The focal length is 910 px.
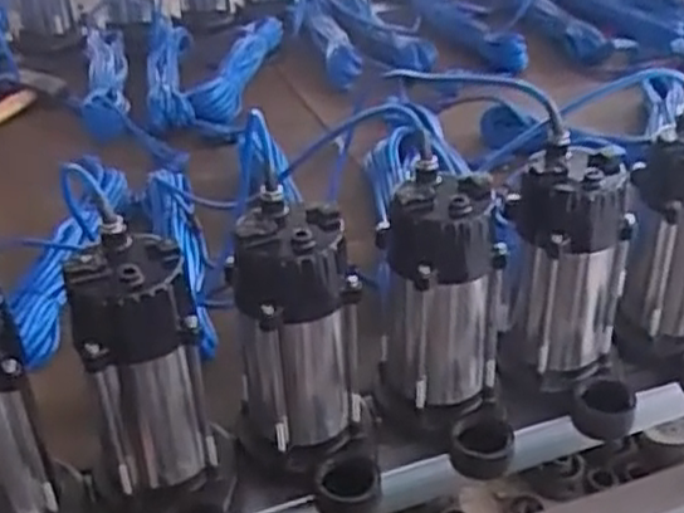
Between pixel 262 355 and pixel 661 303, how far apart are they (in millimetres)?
388

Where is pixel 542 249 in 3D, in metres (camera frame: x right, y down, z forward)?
(0.173, -0.006, 0.777)

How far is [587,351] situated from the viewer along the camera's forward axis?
33.41 inches

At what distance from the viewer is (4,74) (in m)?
1.377

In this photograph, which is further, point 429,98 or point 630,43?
point 630,43

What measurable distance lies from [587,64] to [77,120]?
839 mm

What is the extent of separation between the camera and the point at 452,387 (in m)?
0.807

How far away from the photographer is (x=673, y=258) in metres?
0.832

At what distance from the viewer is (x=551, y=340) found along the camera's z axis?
836 mm

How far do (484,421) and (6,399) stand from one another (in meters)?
0.401

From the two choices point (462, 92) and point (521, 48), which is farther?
point (521, 48)

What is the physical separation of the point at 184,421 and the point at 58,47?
979 mm

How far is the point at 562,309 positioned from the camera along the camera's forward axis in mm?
814

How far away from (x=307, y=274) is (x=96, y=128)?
689 millimetres

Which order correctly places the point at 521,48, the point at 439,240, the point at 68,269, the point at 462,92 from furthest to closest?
the point at 521,48 > the point at 462,92 > the point at 439,240 > the point at 68,269

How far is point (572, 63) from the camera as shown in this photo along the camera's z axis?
153.6 centimetres

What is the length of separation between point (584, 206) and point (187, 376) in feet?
1.141

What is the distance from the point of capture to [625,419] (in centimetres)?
80.1

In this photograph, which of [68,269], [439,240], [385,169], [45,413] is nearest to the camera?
[68,269]

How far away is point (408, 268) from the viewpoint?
761 millimetres

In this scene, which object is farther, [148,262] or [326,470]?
[326,470]

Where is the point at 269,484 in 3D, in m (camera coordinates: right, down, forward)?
(-0.062, 0.197, 0.777)

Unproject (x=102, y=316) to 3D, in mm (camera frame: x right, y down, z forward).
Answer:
(-167, 42, 634)
